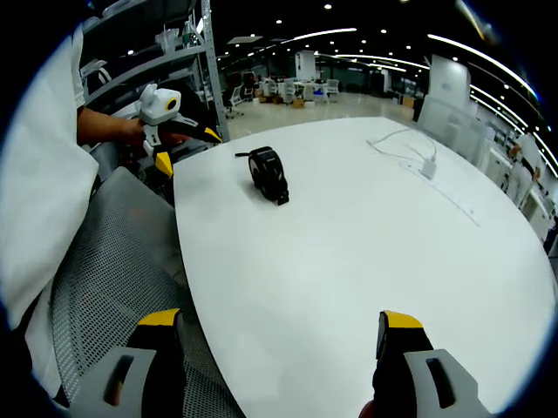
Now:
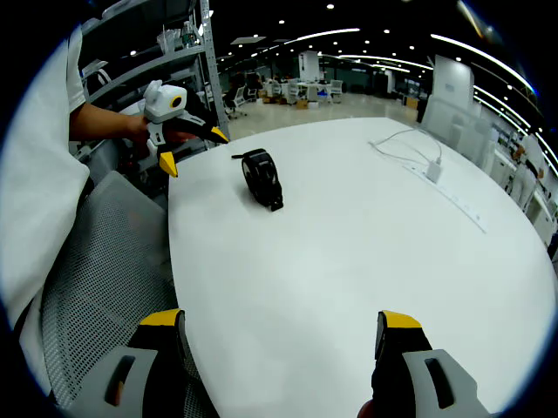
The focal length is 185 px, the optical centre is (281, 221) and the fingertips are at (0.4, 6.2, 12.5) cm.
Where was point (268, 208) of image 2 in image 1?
[275, 202]
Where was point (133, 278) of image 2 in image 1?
[143, 271]
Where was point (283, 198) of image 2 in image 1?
[289, 193]
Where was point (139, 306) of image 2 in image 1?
[149, 298]
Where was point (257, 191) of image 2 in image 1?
[264, 186]
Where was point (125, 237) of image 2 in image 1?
[134, 231]
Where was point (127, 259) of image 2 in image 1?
[137, 252]
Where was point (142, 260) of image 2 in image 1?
[152, 253]
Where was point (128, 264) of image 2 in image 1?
[138, 257]
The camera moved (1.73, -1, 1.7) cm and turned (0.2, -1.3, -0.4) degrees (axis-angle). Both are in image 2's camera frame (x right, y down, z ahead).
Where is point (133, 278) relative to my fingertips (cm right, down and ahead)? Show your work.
Same point in image 1: (143, 271)
Lens distortion: too large to triangulate
Depth by eye ≈ 18.4 cm
Right of the camera ≈ -20.1 cm
Down from the camera ≈ 7.8 cm
From the fingertips = (right, down, depth) - fingertips = (-20.1, 7.8, 18.4) - (0.4, 6.2, 12.5) = (-20.5, 1.6, 5.9) cm
Would closing now pinch that exact spot? no
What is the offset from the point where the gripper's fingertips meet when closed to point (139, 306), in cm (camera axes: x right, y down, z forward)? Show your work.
Same point in image 1: (149, 298)
Lens distortion: too large to triangulate
Depth by eye ≈ 16.7 cm
Right of the camera ≈ -18.2 cm
Down from the camera ≈ 10.9 cm
From the fingertips = (right, down, depth) - fingertips = (-18.2, 10.9, 16.7) - (0.4, 6.2, 12.5) = (-18.6, 4.7, 4.2) cm
Would closing now pinch that exact spot? no
